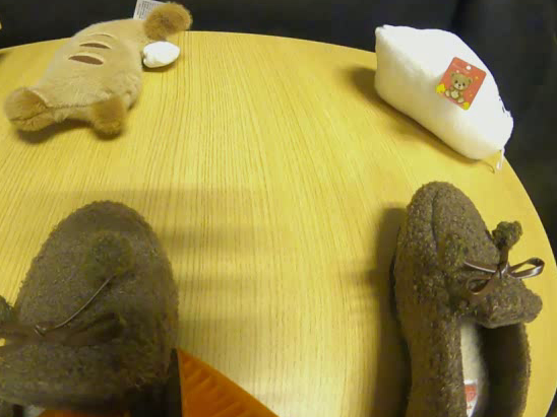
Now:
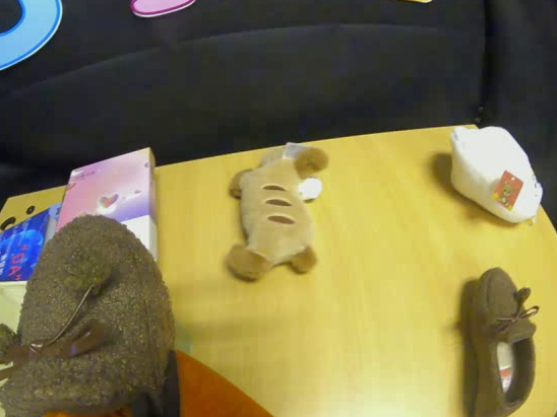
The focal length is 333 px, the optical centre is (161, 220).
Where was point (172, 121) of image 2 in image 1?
[43, 0]
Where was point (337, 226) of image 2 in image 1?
[189, 102]
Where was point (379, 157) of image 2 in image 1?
[278, 52]
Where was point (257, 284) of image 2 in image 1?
[40, 147]
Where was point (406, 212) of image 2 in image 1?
[295, 99]
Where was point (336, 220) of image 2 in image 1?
[191, 98]
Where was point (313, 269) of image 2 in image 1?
[123, 136]
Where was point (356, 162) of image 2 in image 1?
[243, 51]
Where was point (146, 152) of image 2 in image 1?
out of view
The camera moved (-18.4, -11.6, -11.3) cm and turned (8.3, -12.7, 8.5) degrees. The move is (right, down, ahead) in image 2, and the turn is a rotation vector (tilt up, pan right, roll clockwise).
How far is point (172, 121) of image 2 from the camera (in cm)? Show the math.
Match in image 1: (43, 0)
Lens distortion: too large to triangulate
Estimated depth ≈ 67.1 cm
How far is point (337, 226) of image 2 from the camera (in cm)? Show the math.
Match in image 1: (189, 102)
Lens distortion: too large to triangulate
Estimated depth ≈ 44.9 cm
